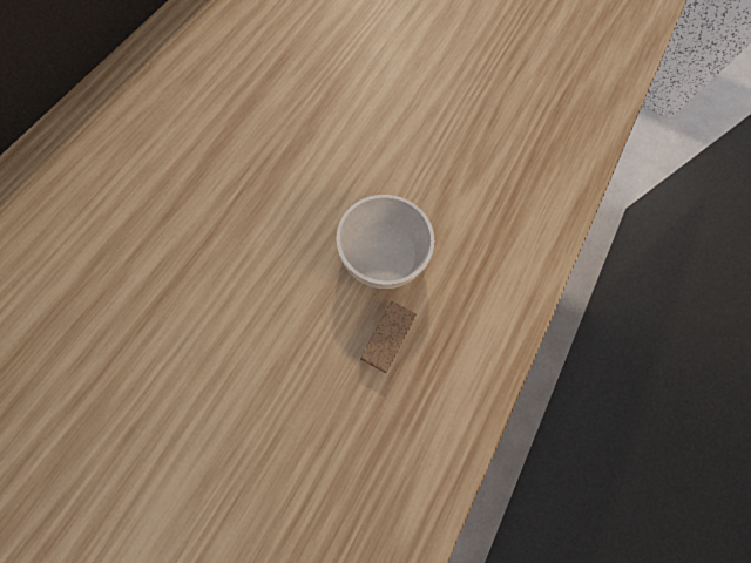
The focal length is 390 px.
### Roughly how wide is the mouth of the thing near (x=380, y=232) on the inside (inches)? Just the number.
3.8

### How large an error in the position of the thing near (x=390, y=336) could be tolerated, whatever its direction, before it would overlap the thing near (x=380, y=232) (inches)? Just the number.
0.5

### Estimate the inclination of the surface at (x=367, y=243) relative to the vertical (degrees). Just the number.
90

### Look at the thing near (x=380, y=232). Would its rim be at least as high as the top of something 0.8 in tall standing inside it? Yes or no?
Yes

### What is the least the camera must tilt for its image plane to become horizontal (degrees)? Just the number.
19

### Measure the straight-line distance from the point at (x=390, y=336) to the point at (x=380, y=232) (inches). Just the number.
5.0

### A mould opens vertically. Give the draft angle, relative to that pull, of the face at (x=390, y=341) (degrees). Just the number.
90

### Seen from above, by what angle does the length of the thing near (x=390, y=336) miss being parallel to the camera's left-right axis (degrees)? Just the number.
62

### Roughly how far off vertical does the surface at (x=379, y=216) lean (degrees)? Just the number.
20

